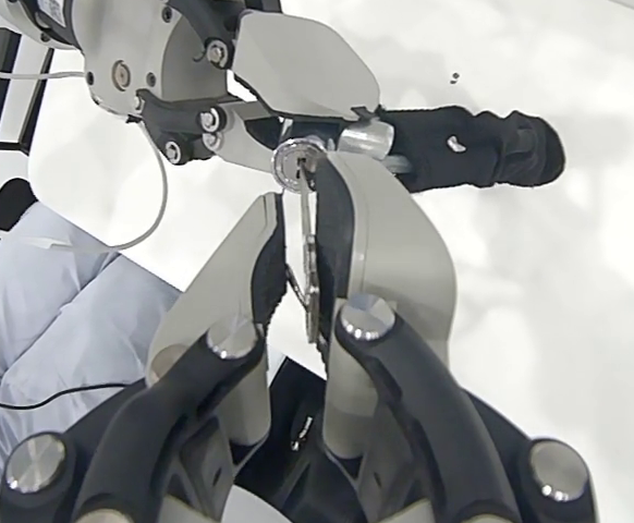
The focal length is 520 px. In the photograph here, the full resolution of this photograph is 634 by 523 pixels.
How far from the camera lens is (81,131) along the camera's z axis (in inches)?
23.33

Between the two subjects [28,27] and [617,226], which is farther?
[617,226]

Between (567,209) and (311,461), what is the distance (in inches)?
25.51

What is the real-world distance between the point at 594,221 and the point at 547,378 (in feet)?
0.41

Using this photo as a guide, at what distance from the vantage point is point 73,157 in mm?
602

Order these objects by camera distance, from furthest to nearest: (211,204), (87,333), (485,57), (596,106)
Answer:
(87,333) → (211,204) → (485,57) → (596,106)

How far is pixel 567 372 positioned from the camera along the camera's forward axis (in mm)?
403

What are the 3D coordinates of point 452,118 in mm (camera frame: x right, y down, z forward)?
(48, -51, 183)

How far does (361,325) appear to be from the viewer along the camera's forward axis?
86 millimetres

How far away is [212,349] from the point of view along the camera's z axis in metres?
0.09

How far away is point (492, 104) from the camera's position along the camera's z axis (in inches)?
15.58

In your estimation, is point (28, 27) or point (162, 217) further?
point (162, 217)

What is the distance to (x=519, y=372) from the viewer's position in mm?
419

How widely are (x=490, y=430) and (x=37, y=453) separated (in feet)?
0.21

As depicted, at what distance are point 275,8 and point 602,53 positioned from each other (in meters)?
0.30

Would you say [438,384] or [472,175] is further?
[472,175]

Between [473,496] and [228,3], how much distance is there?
0.542ft

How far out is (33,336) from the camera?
76.5cm

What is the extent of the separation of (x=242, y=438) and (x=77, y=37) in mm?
182

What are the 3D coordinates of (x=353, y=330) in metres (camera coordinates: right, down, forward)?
(0.005, 0.011, 0.086)

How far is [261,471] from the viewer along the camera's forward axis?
2.920 ft

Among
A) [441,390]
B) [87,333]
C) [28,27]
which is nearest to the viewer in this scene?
[441,390]

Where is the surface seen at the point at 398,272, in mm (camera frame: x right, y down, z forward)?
(14, 2, 97)
